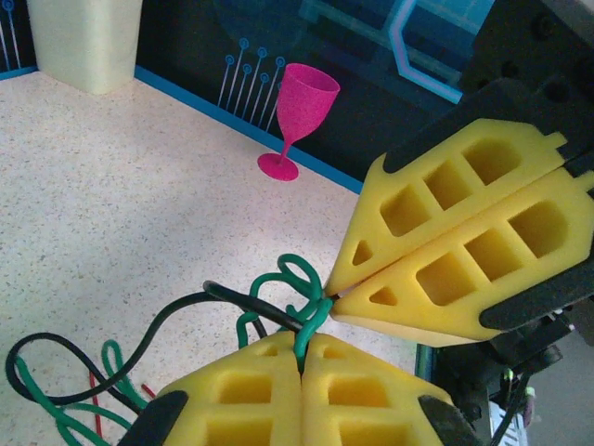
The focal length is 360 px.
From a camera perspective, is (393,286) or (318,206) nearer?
(393,286)

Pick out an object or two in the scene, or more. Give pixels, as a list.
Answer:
- green cable (312,320)
- black cable (243,297)

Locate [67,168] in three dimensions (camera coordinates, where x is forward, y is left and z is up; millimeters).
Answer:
(460, 295, 69)

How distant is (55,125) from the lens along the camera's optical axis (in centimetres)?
50.8

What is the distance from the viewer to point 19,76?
22.01 inches

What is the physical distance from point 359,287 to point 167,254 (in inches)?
14.68

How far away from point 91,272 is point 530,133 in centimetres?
40.0

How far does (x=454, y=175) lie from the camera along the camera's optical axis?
0.09 m

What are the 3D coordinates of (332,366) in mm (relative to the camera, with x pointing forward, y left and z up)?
(73, -7, -29)

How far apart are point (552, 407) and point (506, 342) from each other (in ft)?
0.67

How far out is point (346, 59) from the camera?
597 millimetres

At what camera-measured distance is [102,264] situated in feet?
1.26

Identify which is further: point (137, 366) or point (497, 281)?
point (137, 366)

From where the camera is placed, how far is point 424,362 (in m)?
0.44

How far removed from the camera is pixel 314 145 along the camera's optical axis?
27.70 inches

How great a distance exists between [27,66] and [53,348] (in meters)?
0.52

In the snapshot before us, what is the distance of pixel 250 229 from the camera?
0.50m

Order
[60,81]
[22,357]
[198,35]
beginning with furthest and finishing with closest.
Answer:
[198,35] → [60,81] → [22,357]
